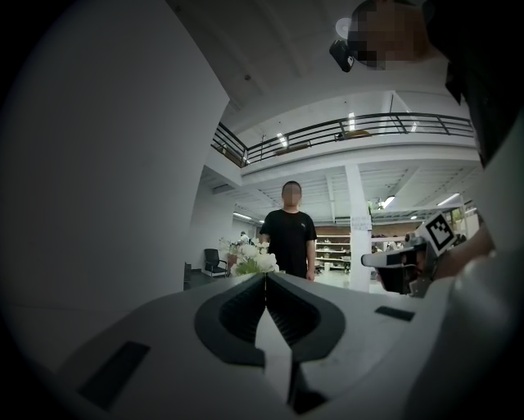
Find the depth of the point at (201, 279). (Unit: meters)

Looks like 2.53 m.

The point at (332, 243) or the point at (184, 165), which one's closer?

Should be the point at (184, 165).

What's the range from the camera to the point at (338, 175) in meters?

It's about 2.50 m away.

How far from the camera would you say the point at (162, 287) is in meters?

Roughly 0.35 m.

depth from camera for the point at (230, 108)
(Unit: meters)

4.07 m.

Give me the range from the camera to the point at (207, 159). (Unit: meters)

Estimated at 2.18 m.

